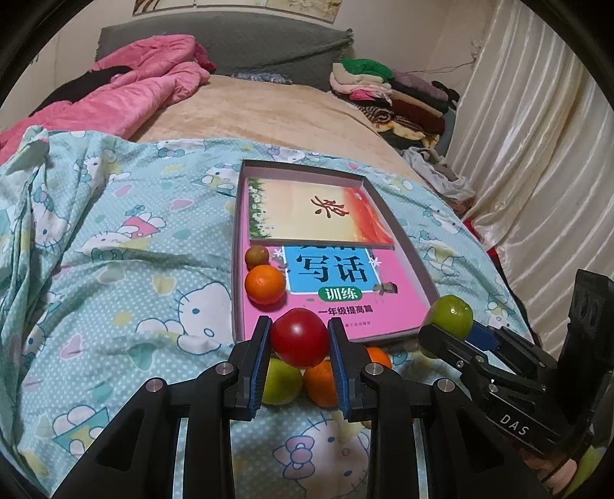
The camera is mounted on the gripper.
Operator: At what distance from the camera does the red tomato located at (299, 338) appear? Roughly is fine. Say it as you would aloud.
Robot: Ten centimetres.
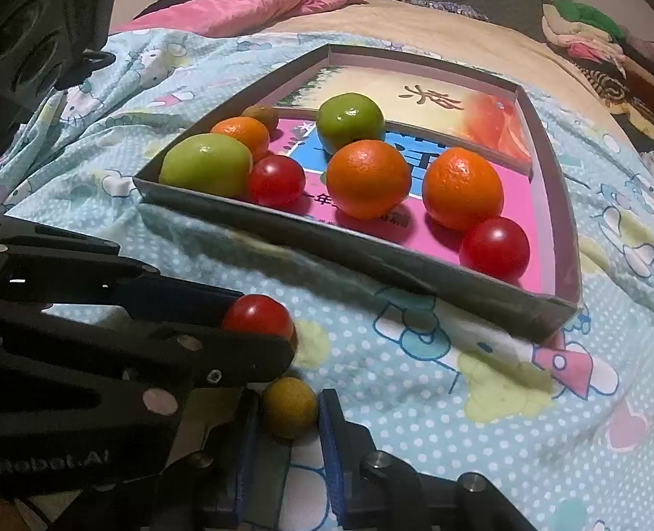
Operator: At what distance from the camera does the tomato located at (258, 314) appear? Roughly is fine. Say it as you would aloud.
Robot: Twelve centimetres.
